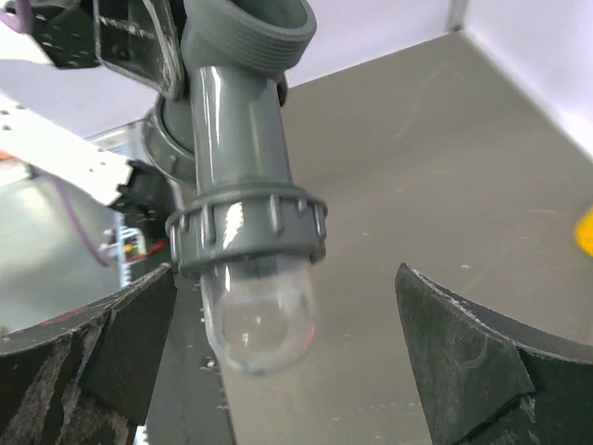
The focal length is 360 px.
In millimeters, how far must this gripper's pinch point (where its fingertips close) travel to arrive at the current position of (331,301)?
426

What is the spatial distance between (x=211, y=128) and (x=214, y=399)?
46.3 cm

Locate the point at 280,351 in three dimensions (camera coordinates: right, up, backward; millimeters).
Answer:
(-6, -46, -132)

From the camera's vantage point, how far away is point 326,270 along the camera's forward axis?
58.7cm

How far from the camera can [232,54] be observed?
0.153 meters

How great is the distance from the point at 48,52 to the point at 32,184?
58.1 cm

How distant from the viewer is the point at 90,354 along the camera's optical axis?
3.33 inches

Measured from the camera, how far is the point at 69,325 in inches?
3.38

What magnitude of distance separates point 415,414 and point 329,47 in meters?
0.744

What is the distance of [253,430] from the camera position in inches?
19.11

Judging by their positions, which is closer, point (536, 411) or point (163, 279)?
point (536, 411)

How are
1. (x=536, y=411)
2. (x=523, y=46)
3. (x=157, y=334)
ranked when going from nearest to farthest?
(x=536, y=411), (x=157, y=334), (x=523, y=46)

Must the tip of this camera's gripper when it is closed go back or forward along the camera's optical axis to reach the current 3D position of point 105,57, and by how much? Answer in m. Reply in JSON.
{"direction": "forward", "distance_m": 0.055}

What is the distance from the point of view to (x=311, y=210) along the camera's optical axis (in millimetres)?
145

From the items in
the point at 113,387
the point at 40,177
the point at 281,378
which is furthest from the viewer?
the point at 40,177

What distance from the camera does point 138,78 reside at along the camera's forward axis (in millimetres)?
195

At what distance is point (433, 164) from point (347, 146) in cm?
16.3

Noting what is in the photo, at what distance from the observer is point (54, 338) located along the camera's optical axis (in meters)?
0.077

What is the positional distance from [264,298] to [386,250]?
1.594ft

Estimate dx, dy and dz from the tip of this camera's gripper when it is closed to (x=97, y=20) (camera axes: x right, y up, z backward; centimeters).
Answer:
(-10.5, 13.2, -4.7)

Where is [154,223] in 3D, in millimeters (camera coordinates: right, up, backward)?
(-236, 3, -601)

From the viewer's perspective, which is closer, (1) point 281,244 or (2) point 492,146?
(1) point 281,244

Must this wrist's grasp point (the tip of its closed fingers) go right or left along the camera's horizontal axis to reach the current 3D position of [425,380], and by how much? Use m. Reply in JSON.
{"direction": "right", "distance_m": 0.046}

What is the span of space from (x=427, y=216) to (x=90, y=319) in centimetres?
59.1

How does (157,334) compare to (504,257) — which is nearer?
(157,334)

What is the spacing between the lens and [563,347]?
75 millimetres

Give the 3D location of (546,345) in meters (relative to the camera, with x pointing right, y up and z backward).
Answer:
(0.052, -0.025, -0.075)
